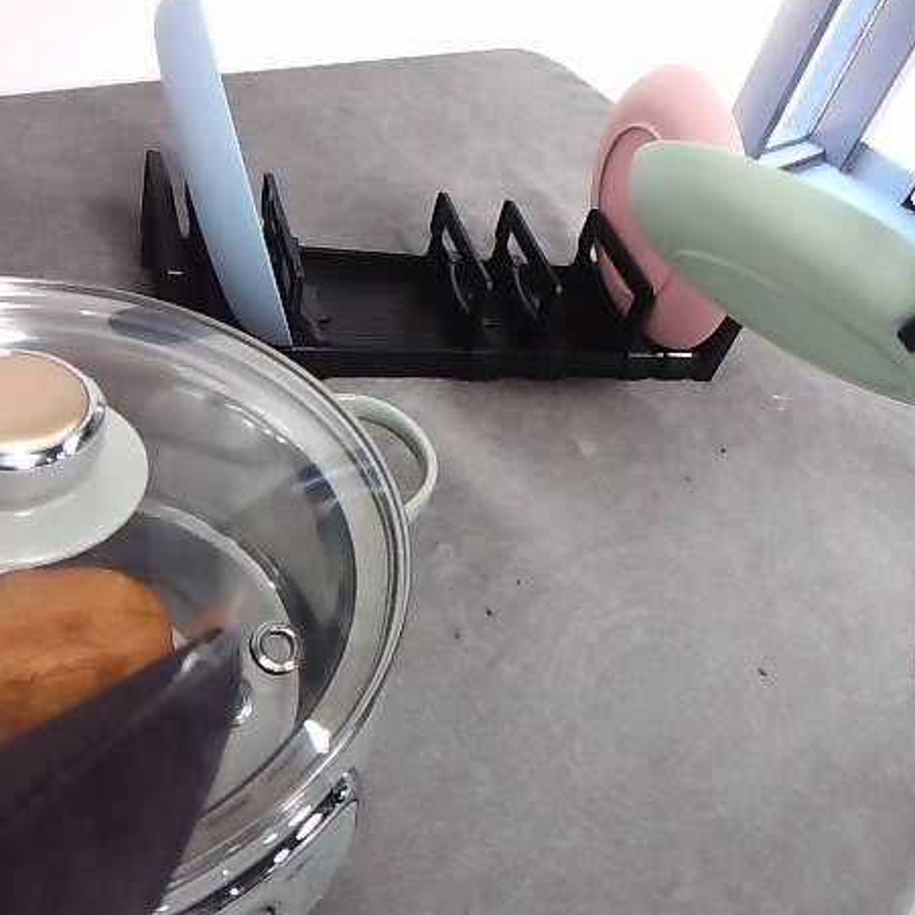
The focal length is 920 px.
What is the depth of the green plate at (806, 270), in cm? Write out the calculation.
Physical span ≈ 6.2 cm
Edges: (789, 351), (862, 214)
Span in pixels = √((862 − 789)² + (351 − 214)²) = 155 px
Distance from the camera = focal length × physical span / span in pixels = 920 × 6.2 / 155 = 36.8 cm
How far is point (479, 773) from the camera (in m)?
0.435
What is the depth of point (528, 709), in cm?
46.9
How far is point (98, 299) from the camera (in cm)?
37.2
